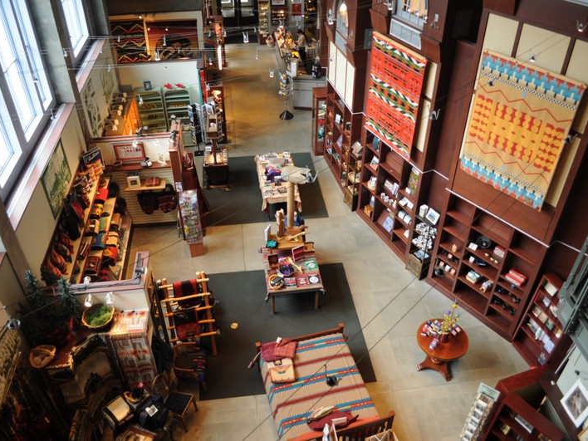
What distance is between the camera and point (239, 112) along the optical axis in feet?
52.7

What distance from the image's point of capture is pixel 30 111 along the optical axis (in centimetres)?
812

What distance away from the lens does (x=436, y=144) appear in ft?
27.8

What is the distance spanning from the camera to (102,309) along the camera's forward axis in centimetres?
686

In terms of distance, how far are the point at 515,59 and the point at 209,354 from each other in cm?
628

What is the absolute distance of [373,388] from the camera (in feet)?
25.1

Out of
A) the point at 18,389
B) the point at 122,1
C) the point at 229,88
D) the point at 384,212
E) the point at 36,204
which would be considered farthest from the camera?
the point at 229,88

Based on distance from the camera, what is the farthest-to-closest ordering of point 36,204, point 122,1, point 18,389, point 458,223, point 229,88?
point 229,88 > point 122,1 > point 458,223 > point 36,204 > point 18,389

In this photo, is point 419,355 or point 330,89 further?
point 330,89

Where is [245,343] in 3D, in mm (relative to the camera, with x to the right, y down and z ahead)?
(-824, 2082, 8375)

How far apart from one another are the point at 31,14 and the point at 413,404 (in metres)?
9.00

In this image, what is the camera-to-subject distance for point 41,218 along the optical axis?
7403 millimetres

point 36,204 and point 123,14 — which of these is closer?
point 36,204

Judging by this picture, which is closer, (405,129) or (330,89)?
(405,129)

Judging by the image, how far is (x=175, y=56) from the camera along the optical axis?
14.9 metres

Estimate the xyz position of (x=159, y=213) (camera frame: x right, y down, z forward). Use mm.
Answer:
(-2970, -146, 10861)

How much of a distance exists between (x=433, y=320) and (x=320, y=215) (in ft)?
13.4

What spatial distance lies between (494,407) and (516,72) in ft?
14.1

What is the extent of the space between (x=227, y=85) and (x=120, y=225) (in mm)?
9548

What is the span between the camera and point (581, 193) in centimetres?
641

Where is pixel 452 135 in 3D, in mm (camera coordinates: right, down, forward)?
(2568, -1376, 8066)

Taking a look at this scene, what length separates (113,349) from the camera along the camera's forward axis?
22.4 feet

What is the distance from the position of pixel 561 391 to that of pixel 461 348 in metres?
1.62
